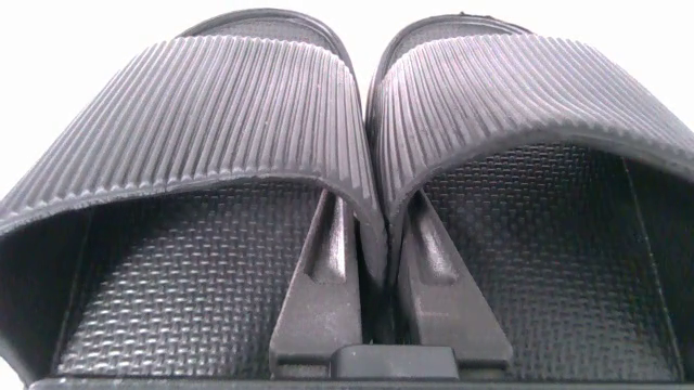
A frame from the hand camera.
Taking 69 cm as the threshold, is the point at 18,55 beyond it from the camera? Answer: No.
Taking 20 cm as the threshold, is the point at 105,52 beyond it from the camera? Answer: Yes.
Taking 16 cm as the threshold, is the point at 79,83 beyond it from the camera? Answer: Yes.
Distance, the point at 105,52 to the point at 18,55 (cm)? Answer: 6.8
